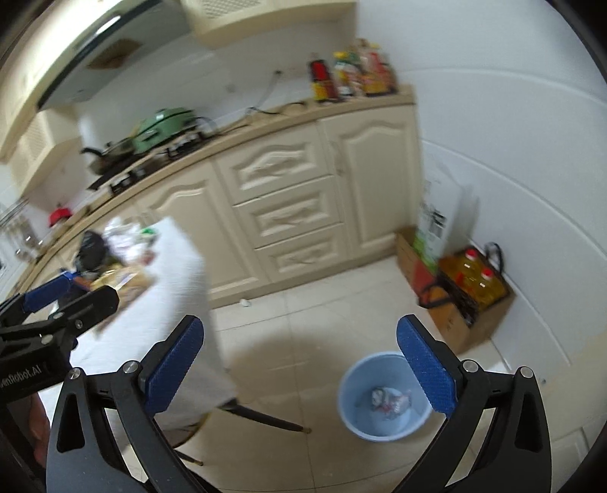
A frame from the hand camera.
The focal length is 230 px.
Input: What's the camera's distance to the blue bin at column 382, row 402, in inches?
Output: 21.7 in
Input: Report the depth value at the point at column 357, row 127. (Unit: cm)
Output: 70.0 cm
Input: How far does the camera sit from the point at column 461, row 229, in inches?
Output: 23.6 in
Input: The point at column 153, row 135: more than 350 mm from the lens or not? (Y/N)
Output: Y
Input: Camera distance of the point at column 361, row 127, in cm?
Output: 70.2 cm
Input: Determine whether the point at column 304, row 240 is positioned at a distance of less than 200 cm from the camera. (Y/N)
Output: Y
